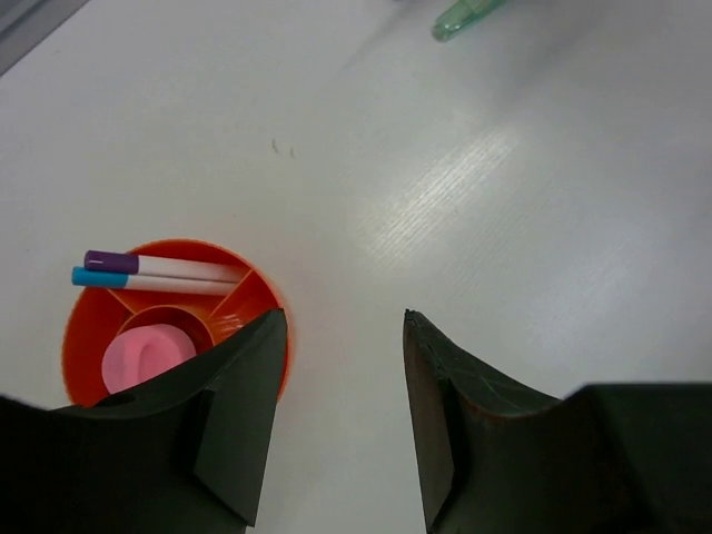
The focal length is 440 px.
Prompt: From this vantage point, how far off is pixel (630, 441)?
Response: 32 millimetres

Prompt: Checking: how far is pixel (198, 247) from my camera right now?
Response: 298 millimetres

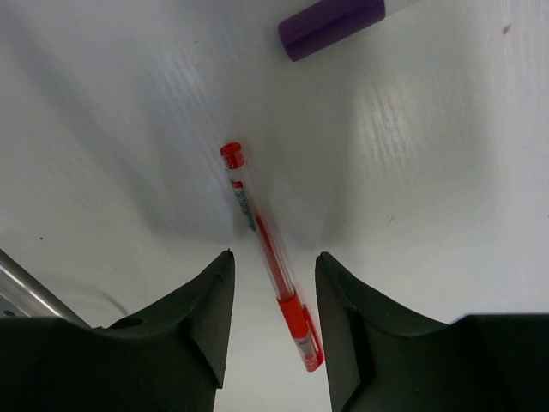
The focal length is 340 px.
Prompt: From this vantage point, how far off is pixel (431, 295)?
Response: 168 millimetres

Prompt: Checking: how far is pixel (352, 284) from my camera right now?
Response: 103 millimetres

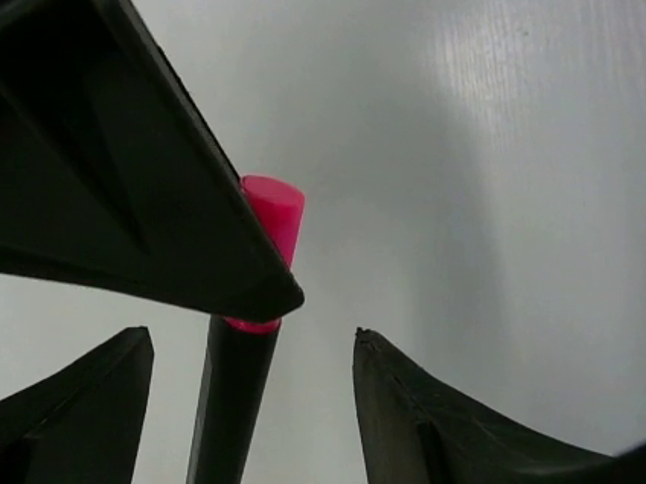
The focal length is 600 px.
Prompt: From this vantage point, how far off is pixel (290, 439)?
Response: 399 millimetres

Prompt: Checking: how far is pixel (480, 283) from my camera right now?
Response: 340 millimetres

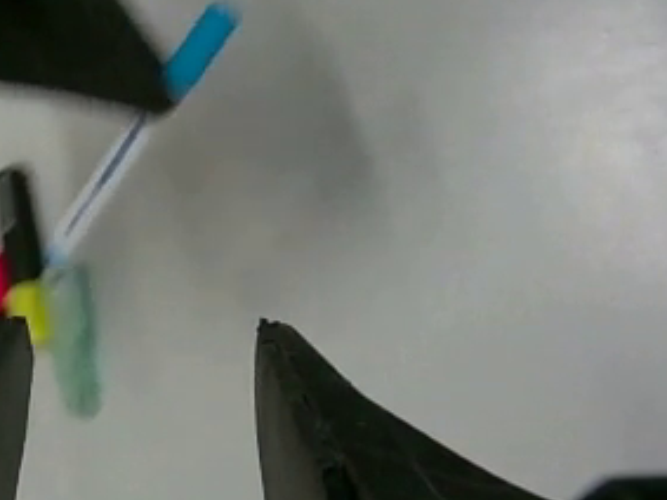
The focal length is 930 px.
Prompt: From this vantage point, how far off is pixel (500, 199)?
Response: 402 millimetres

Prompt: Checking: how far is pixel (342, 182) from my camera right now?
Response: 435 millimetres

